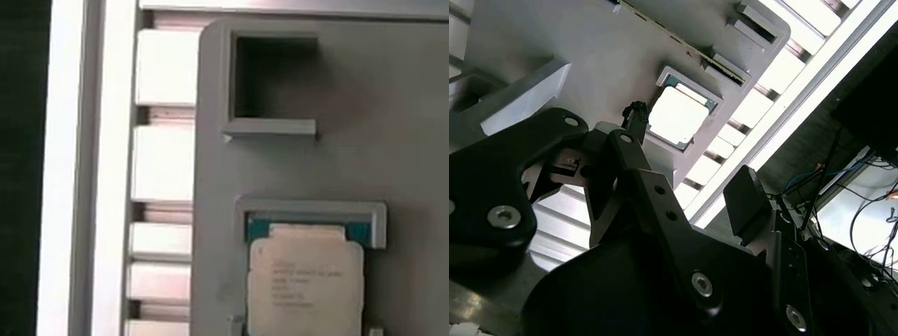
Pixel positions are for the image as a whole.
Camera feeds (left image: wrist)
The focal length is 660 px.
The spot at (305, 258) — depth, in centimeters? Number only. 24.5
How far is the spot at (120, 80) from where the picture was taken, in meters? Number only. 0.276
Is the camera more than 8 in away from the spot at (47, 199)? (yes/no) Yes.
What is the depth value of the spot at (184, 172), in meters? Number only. 0.272
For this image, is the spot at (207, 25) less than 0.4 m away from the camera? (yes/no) Yes.
